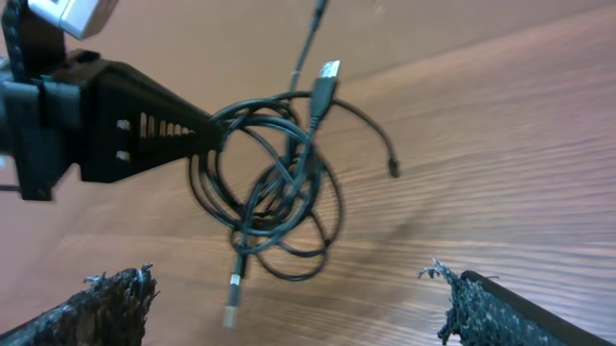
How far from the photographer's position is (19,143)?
0.503ft

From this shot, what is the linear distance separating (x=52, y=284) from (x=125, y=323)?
813 millimetres

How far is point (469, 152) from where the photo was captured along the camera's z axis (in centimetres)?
37.7

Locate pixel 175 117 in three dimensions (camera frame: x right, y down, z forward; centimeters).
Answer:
(-8.1, -3.4, 19.5)

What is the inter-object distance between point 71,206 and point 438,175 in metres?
0.978

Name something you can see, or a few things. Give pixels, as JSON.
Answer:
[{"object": "silver-tipped plug", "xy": [232, 310]}]

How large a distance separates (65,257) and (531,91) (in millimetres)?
981

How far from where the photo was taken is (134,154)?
0.196 meters

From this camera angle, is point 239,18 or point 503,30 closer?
point 503,30

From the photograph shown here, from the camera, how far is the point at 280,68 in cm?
67.8

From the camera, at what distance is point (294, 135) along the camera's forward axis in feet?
0.710

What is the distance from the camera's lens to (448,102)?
45.4 cm

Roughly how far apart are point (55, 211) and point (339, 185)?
0.844 metres

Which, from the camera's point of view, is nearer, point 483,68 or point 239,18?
point 483,68

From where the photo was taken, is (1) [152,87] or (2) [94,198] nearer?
(1) [152,87]

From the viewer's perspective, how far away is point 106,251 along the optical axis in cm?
66.0

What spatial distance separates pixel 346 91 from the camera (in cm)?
61.7

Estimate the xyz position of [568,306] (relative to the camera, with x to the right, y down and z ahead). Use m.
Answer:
(0.201, 0.103, 0.237)
